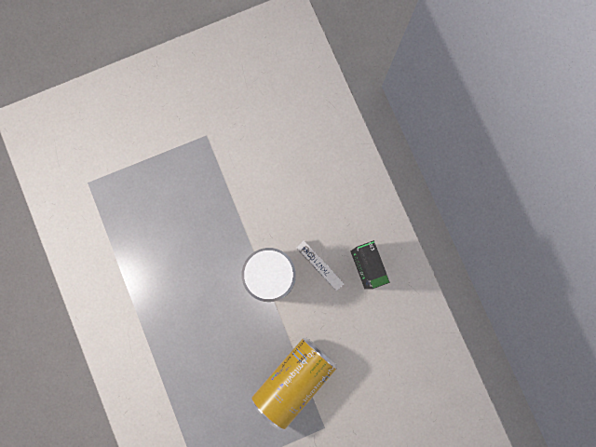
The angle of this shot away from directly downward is 7 degrees.
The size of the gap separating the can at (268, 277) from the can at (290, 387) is 2.6 inches.
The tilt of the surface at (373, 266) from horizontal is 0 degrees.
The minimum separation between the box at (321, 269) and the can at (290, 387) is 3.2 inches.
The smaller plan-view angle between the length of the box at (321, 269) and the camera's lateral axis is 47 degrees.
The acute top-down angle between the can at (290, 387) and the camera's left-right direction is 49 degrees.
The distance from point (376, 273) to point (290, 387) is 7.9 inches.
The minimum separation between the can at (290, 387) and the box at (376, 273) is 4.4 inches.
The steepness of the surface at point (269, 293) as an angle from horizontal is 1 degree.
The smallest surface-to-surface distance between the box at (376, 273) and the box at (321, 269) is 1.1 inches.
